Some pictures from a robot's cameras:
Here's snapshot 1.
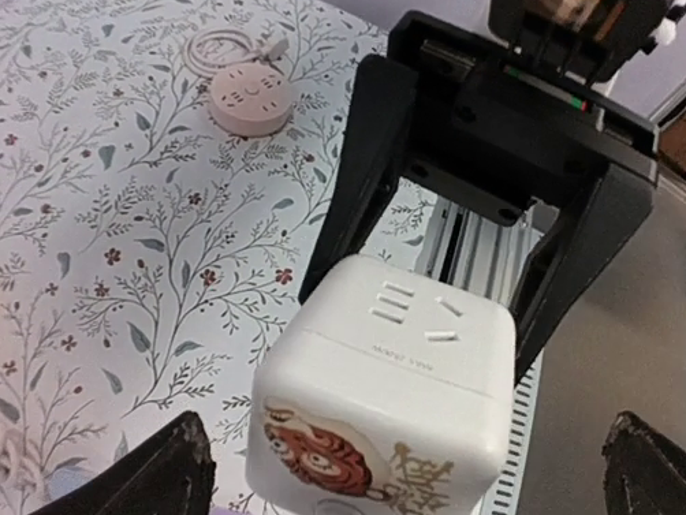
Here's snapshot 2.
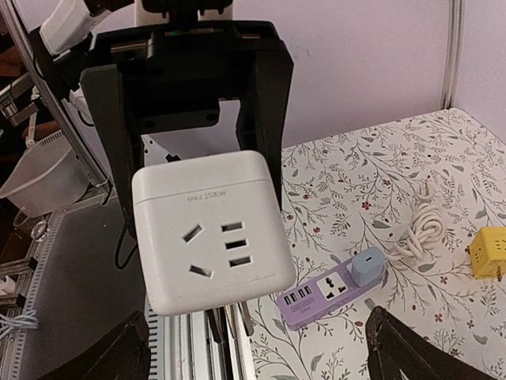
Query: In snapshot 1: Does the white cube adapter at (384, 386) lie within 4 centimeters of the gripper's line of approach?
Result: Yep
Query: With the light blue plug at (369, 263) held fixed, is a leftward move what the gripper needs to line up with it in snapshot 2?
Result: Nope
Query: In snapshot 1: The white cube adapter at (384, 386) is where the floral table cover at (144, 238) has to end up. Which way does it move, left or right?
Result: right
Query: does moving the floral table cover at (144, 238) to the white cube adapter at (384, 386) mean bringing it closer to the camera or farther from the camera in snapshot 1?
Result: closer
